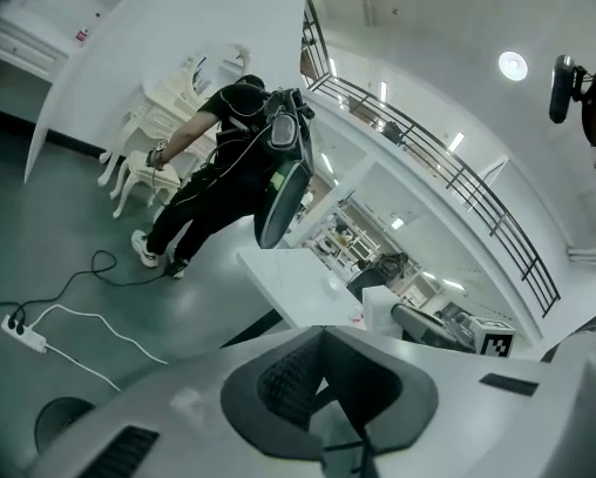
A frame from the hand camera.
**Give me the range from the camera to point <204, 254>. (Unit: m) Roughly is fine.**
1.5

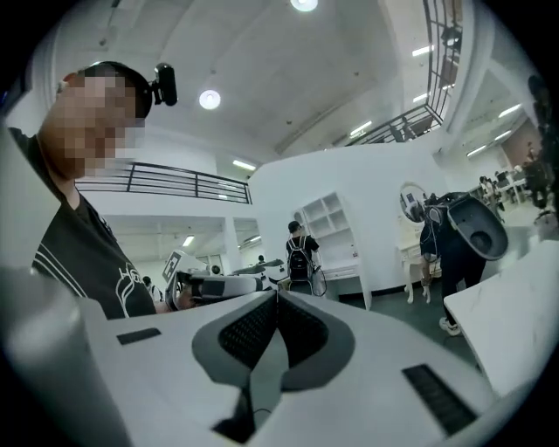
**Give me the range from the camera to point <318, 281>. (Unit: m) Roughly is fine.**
1.8

